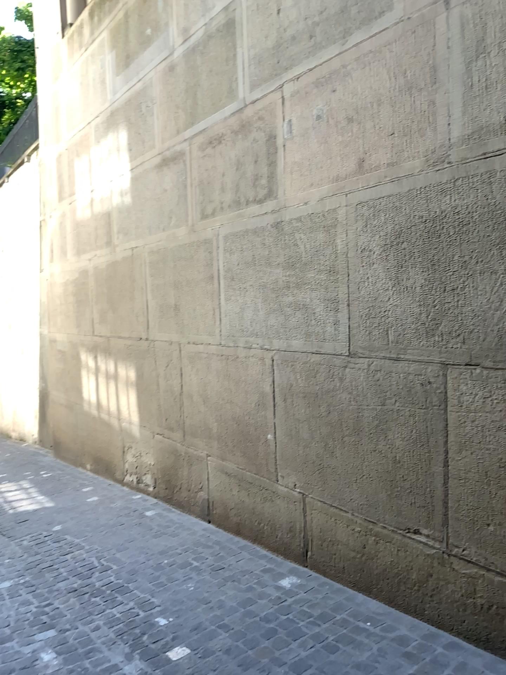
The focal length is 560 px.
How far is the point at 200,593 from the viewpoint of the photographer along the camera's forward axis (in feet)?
11.1

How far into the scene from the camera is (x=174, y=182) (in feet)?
15.6

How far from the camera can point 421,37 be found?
2.62 metres

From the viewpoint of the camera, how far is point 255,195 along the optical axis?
3.78 m

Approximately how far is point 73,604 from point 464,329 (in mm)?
2772

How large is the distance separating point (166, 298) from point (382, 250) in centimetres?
254

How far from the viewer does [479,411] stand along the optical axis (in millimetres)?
2486

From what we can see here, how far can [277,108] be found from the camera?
140 inches

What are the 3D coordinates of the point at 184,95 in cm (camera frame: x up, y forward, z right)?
(194, 455, -56)

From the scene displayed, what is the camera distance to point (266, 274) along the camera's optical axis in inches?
146

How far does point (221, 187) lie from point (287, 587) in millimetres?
2737

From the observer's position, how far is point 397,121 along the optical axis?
276 centimetres

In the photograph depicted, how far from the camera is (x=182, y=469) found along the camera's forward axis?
494 centimetres

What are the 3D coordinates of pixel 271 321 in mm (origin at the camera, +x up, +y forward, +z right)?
(91, 3707, 115)

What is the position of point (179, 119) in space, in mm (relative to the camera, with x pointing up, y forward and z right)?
(1789, 4645, -618)

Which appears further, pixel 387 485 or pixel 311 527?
pixel 311 527

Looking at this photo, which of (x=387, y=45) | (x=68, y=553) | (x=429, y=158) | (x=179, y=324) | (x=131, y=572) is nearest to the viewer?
(x=429, y=158)

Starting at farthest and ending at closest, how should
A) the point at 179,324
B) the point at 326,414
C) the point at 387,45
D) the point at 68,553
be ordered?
the point at 179,324, the point at 68,553, the point at 326,414, the point at 387,45

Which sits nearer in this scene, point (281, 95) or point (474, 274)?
point (474, 274)

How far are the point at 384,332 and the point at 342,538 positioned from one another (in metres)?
1.26

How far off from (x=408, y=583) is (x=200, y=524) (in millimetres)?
2095

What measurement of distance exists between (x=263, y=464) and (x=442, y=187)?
7.21ft

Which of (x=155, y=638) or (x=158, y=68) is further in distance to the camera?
(x=158, y=68)
